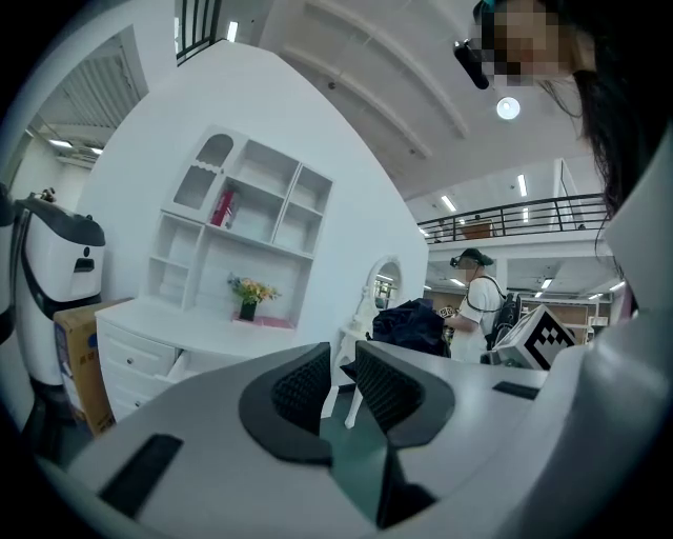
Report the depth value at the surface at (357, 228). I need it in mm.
Looks like 1562 mm.

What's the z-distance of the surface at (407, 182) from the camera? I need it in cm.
The surface at (407, 182) sits about 500.9 cm away.

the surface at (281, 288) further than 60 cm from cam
Yes

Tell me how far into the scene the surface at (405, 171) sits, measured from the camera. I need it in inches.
Approximately 192.5 in.

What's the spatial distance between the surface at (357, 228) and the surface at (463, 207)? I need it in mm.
Looks like 5724 mm.

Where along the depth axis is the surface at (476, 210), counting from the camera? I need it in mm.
4478 mm or so.

